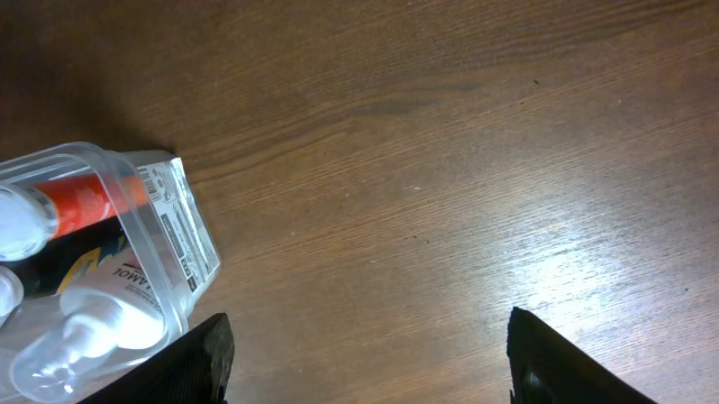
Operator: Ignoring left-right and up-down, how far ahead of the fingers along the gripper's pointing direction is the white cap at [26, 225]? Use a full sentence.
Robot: Counting only the direction the gripper points, the white cap at [26, 225] is ahead of the jaw tips by 6.4 cm.
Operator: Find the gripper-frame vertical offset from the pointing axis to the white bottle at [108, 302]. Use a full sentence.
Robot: The gripper's vertical error to the white bottle at [108, 302], expressed in its own frame, is 6.9 cm down.
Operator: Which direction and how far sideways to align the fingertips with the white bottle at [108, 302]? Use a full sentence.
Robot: The left/right gap between the gripper fingers and the white bottle at [108, 302] measures 14.3 cm to the left.
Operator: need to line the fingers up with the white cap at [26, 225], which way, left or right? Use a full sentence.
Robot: To reach the white cap at [26, 225], the hand has to go left.
